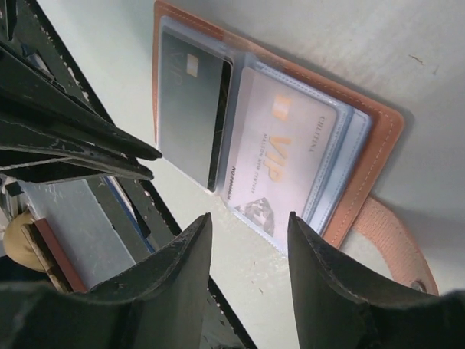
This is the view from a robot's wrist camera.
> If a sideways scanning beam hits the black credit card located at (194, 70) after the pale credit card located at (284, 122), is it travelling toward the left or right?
left
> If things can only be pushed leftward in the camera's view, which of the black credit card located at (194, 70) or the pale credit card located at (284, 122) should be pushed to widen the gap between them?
the black credit card
